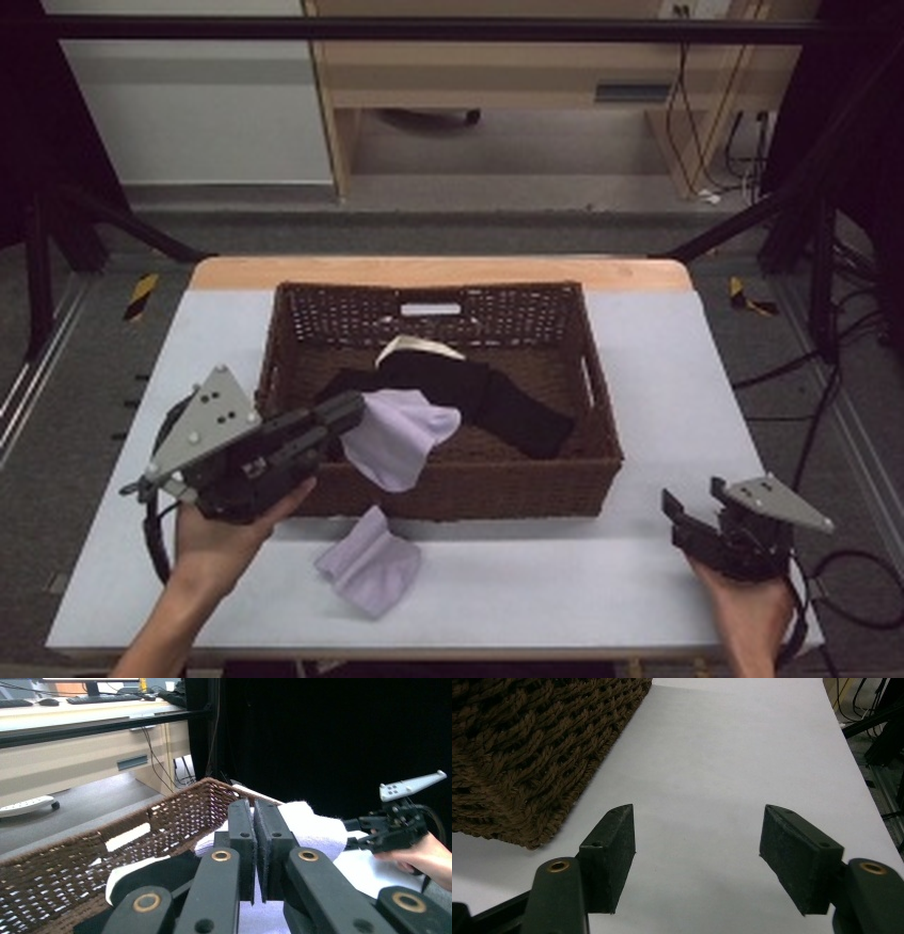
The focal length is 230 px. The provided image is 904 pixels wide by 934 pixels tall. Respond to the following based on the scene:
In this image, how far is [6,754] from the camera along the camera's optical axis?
3.619ft

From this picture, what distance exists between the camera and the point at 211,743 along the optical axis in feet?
5.254

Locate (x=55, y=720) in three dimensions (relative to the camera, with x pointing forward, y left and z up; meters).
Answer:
(1.078, 0.807, 0.404)

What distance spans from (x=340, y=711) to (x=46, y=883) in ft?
3.919

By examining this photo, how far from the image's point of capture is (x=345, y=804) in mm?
1168

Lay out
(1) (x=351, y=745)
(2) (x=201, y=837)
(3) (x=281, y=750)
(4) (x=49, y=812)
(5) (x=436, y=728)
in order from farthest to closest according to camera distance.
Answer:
(4) (x=49, y=812) → (3) (x=281, y=750) → (1) (x=351, y=745) → (5) (x=436, y=728) → (2) (x=201, y=837)

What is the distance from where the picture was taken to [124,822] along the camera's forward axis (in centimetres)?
36.9

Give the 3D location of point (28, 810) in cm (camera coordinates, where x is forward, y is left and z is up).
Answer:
(159.0, 137.4, -3.3)

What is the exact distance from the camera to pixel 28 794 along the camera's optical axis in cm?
122.5

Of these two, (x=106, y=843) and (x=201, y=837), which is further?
(x=201, y=837)

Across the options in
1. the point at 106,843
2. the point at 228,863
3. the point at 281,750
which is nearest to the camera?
the point at 228,863

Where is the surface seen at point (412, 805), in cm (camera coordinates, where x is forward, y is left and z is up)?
(35.4, -28.6, 0.1)

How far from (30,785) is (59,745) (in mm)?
256

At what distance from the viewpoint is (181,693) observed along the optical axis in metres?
1.534

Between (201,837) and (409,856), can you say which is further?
(201,837)

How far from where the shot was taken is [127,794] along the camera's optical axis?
1938 millimetres

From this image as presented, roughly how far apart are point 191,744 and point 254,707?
20.68 inches

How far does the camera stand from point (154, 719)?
131.7 cm

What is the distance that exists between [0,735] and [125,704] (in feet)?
2.175

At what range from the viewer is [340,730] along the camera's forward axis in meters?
1.081

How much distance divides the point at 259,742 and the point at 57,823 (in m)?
1.475

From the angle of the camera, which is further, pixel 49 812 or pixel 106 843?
pixel 49 812

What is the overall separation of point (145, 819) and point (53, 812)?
1729 mm
